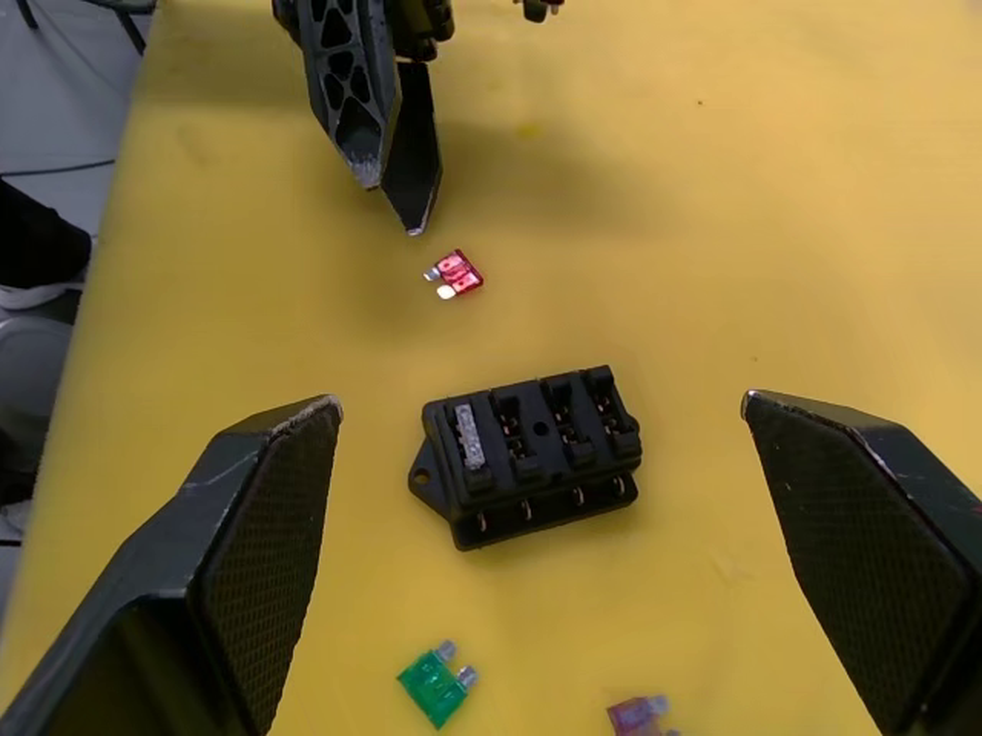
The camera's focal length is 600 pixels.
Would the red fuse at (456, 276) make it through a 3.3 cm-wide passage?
Yes
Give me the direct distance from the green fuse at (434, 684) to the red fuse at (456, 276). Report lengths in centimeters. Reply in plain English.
The direct distance between the green fuse at (434, 684) and the red fuse at (456, 276) works out to 14.5 cm.
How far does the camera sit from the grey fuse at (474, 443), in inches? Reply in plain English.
The camera is separated from the grey fuse at (474, 443) by 7.2 in.
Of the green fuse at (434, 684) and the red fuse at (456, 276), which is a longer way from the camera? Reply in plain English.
Out of the green fuse at (434, 684) and the red fuse at (456, 276), the one further from the camera is the red fuse.
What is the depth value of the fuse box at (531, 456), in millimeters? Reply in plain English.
In camera coordinates, the fuse box at (531, 456) has a depth of 182 mm.
